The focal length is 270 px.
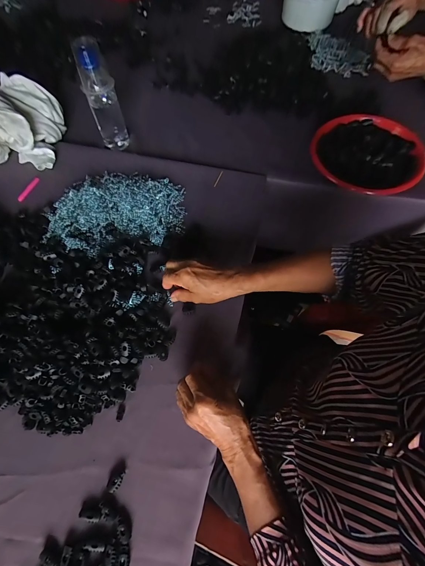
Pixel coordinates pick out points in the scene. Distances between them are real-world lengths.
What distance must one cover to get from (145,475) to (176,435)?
65 millimetres

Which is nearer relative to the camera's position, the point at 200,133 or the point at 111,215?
the point at 111,215

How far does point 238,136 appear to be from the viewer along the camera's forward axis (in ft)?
2.21

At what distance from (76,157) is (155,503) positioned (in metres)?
0.68

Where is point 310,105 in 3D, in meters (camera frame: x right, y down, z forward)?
(0.240, -0.429, 0.732)

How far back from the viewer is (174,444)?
354 mm

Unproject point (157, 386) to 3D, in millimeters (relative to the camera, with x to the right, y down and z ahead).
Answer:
(-87, 165, 391)

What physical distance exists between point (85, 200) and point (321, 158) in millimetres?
499

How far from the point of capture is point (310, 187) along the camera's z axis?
0.62 metres

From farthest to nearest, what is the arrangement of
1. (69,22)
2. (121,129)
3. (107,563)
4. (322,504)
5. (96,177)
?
(69,22) → (121,129) → (96,177) → (107,563) → (322,504)

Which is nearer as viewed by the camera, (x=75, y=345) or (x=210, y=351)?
(x=75, y=345)

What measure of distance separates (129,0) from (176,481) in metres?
1.30

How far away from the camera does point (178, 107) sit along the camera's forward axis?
727 millimetres

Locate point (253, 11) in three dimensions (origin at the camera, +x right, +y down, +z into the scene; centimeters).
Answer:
(12.4, -86.1, 97.7)

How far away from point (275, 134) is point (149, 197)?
361mm

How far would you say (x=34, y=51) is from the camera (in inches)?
31.89

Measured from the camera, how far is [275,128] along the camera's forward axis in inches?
27.53

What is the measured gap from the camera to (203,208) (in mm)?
569

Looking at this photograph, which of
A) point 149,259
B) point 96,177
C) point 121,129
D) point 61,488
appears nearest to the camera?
point 61,488

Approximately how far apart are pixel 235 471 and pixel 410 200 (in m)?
0.63

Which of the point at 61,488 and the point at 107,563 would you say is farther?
the point at 61,488

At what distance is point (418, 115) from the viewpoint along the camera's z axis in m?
0.73

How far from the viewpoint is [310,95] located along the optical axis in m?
0.74
